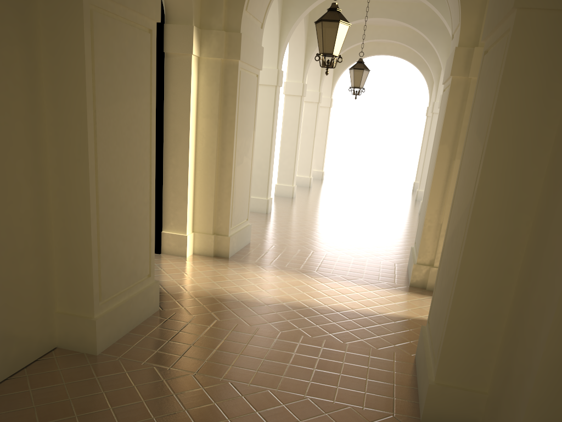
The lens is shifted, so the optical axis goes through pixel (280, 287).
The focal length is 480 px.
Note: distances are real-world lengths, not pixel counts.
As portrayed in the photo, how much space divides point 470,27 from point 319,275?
15.3 ft

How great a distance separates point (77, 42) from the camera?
4.38m

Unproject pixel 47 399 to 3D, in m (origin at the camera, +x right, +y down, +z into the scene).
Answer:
(-2.17, 1.03, 4.46)

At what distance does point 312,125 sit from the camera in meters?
20.8

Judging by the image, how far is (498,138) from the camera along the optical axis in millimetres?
3843

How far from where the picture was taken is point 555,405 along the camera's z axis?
11.0ft

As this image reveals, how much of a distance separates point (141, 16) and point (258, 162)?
895cm

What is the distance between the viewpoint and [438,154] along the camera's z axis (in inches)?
320

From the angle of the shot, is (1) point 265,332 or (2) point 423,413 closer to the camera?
(2) point 423,413

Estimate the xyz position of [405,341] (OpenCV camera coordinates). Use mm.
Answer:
(1680, 722, 6465)

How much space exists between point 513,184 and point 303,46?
14324 millimetres

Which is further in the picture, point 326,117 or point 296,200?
point 326,117

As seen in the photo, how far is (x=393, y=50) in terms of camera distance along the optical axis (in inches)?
892

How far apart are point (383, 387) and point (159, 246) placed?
18.4ft

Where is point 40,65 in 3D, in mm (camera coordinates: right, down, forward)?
(-2246, -2075, 4496)

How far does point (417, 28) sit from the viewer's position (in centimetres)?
1551

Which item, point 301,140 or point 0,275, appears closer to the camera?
point 0,275

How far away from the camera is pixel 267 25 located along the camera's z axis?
12.8m

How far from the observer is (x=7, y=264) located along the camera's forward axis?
449 cm

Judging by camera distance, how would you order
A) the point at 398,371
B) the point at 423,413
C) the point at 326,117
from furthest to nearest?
the point at 326,117
the point at 398,371
the point at 423,413

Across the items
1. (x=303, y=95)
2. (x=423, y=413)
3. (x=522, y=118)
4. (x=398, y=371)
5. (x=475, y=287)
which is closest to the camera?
(x=522, y=118)

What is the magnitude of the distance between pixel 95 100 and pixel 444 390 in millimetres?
4347

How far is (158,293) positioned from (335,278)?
352 cm
